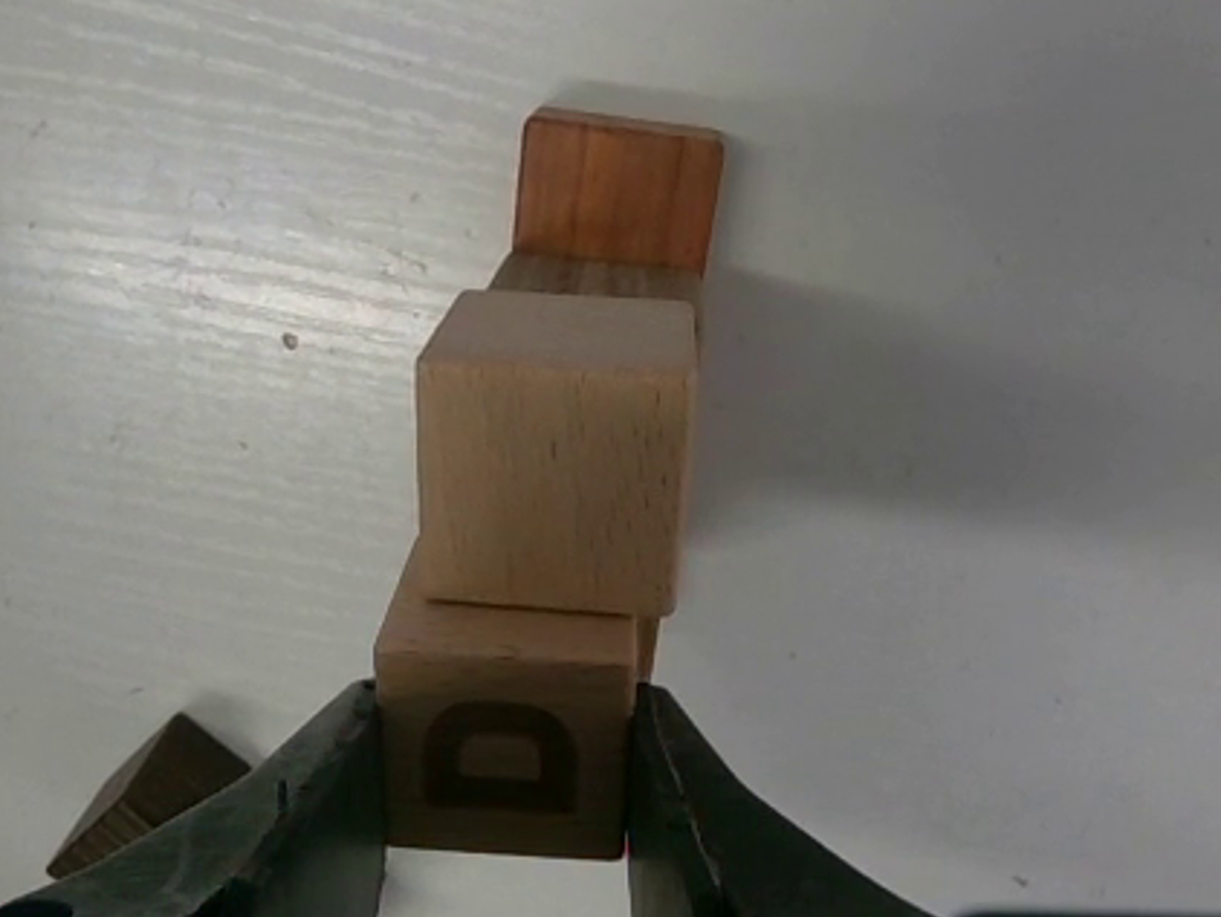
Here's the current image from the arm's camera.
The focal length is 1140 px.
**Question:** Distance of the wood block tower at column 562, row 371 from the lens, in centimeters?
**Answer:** About 11.8cm.

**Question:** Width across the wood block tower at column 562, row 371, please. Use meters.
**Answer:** That'd be about 0.029m.

